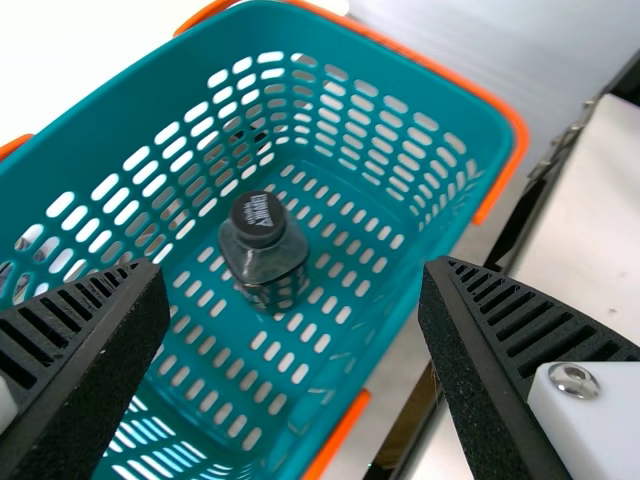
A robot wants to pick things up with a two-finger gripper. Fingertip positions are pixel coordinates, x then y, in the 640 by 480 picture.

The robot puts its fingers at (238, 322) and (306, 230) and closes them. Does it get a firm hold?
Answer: No

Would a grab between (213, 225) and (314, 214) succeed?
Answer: Yes

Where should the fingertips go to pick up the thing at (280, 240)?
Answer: [[205, 246], [323, 235]]

